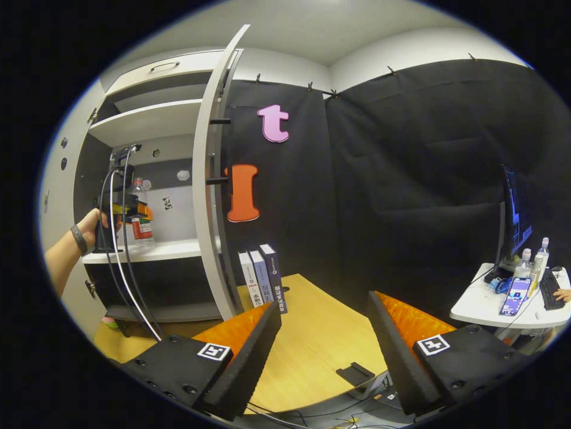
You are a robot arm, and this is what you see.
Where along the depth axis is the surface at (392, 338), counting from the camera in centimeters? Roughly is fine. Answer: 7 cm.
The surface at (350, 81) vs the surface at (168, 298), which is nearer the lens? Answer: The surface at (168, 298).
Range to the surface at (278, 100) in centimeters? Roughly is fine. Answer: 98 cm.
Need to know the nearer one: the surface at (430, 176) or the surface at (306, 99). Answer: The surface at (430, 176).
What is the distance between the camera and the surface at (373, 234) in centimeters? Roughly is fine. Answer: 92 cm.
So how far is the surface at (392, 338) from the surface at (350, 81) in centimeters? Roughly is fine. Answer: 200 cm.
